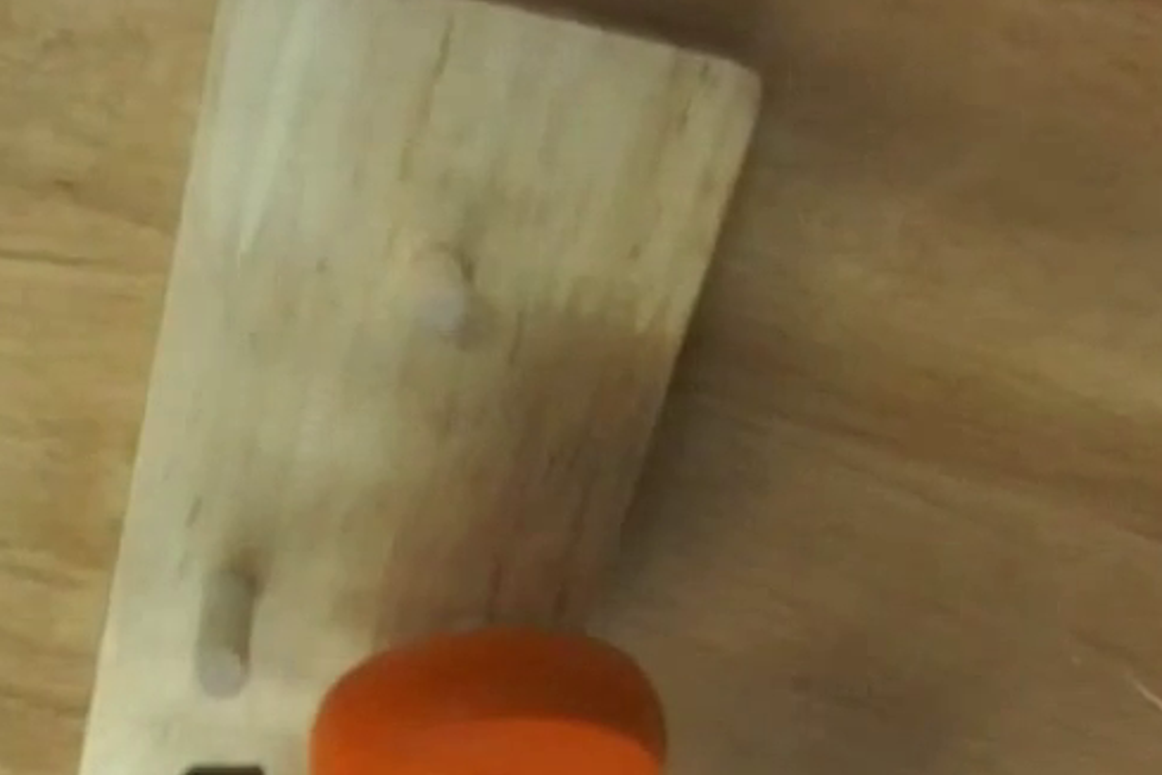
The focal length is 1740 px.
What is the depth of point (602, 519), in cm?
19.4
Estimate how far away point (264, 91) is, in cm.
17.0
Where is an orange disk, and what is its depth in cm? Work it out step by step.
Location: (493, 728)
Edges: (310, 744), (664, 744)
Span in pixels = 664 - 310 = 354 px
Actual span ≈ 3.6 cm
Distance = focal length * actual span / span in pixels = 1740 * 3.6 / 354 = 17.7 cm
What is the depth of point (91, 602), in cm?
20.8
